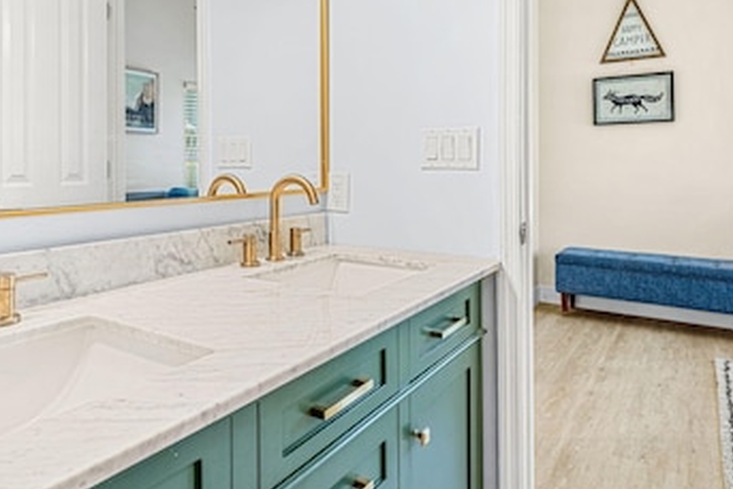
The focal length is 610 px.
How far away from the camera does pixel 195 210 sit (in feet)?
5.13

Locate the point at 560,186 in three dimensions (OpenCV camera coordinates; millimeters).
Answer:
(1413, -462, 4894)

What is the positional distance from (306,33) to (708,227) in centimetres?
351

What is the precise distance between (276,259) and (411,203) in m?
0.44

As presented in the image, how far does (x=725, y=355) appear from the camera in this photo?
12.7ft

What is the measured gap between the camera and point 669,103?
175 inches

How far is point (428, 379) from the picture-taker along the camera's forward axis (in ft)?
4.47

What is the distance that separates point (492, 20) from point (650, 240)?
134 inches

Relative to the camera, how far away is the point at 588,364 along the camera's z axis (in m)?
3.62

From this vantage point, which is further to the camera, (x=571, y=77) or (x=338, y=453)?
(x=571, y=77)

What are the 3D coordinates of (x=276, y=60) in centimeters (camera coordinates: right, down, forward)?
(-28, -56, 181)

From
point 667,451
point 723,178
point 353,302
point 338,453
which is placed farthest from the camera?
point 723,178

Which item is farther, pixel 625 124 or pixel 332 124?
pixel 625 124

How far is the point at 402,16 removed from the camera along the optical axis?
180 cm

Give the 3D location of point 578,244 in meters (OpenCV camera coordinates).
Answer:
(1.51, -0.03, 4.90)

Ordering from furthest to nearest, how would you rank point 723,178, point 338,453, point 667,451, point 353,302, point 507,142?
point 723,178, point 667,451, point 507,142, point 353,302, point 338,453

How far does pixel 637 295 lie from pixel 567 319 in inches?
18.2

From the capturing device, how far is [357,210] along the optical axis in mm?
1962

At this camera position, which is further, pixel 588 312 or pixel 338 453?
pixel 588 312

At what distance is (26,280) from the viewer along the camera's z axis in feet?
3.44

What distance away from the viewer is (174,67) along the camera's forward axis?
1467 mm

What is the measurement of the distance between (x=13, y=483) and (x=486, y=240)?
1.41m

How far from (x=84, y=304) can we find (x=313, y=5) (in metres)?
1.23
